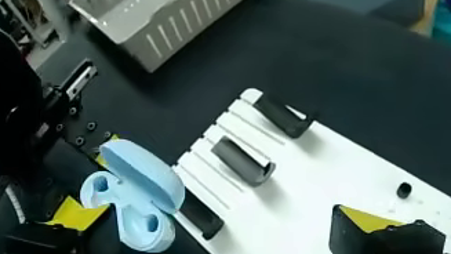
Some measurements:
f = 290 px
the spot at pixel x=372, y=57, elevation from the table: 0 millimeters
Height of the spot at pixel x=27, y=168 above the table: 145 millimeters
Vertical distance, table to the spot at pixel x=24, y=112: 167 millimeters
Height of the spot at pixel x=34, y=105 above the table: 164 millimeters
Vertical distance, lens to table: 252 millimeters
